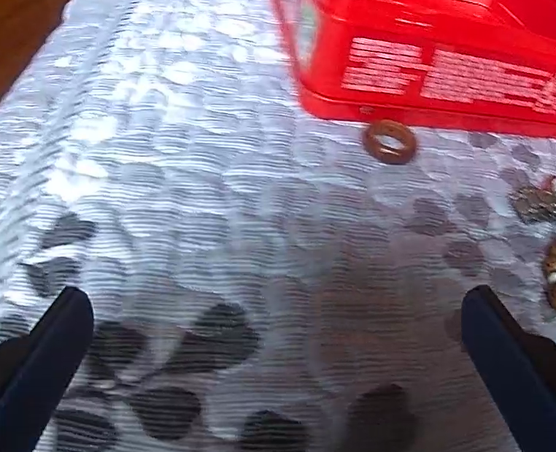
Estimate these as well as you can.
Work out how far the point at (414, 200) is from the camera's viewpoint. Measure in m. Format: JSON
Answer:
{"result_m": 0.201}
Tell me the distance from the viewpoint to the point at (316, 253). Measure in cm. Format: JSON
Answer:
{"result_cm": 17.3}
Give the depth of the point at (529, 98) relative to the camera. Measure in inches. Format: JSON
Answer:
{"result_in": 9.0}
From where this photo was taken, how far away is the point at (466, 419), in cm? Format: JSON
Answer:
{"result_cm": 13.6}
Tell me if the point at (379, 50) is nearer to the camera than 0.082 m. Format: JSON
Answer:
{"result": false}
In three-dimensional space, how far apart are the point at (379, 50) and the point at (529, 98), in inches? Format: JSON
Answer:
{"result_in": 4.2}
